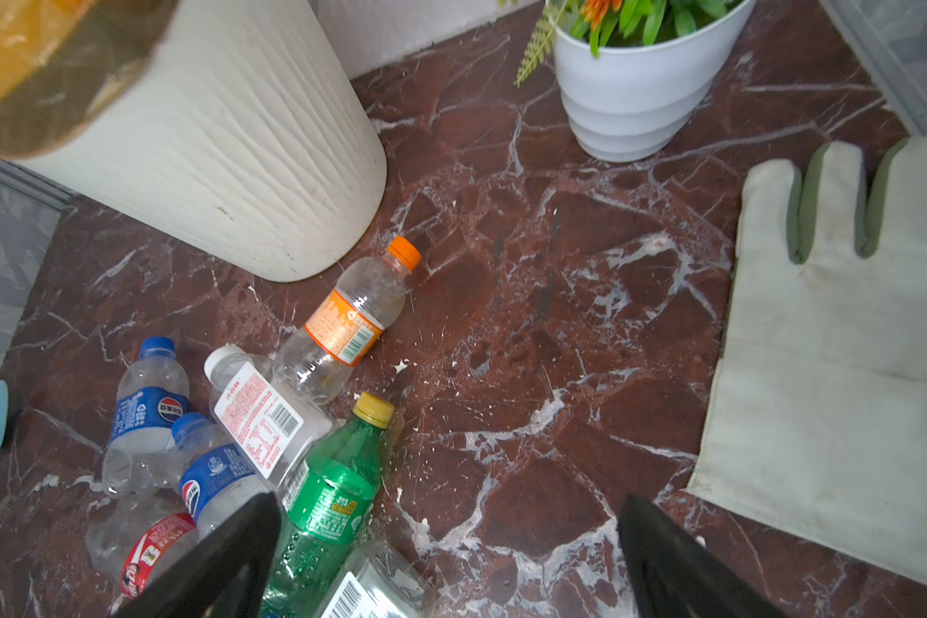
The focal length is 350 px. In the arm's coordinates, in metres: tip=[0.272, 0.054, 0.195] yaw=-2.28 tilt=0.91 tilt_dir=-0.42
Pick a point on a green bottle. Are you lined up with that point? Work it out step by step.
Green bottle: at (337, 481)
Going straight down, the gripper lands at: (526, 480)
Gap right in the image ≈ -0.125 m
Gap up in the image ≈ 0.001 m
Image right, in the arm's axes = (cos(yaw), sin(yaw)) = (cos(-2.28), sin(-2.28)) = (-0.651, -0.759)
Image up, in the arm's axes = (-sin(yaw), cos(yaw)) = (0.759, -0.651)
Move = gap right × image right + gap up × image up = -0.125 × (-0.651, -0.759) + 0.001 × (0.759, -0.651) = (0.082, 0.094) m
New position = tip + move = (0.272, 0.054) + (0.082, 0.094) = (0.354, 0.148) m
Length of the move = √(0.082² + 0.094²) = 0.125 m
Lined up (within 0.02 m)? 0.125 ≥ 0.02, so no
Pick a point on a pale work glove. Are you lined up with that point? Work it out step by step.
Pale work glove: at (830, 375)
Going straight down, the gripper lands at: (526, 480)
Gap right in the image ≈ 0.192 m
Gap up in the image ≈ 0.056 m
Image right, in the arm's axes = (cos(yaw), sin(yaw)) = (cos(-2.28), sin(-2.28)) = (-0.651, -0.759)
Image up, in the arm's axes = (-sin(yaw), cos(yaw)) = (0.759, -0.651)
Move = gap right × image right + gap up × image up = 0.192 × (-0.651, -0.759) + 0.056 × (0.759, -0.651) = (-0.082, -0.182) m
New position = tip + move = (0.272, 0.054) + (-0.082, -0.182) = (0.190, -0.128) m
Length of the move = √((-0.082)² + (-0.182)²) = 0.200 m
Lined up (within 0.02 m)? 0.200 ≥ 0.02, so no
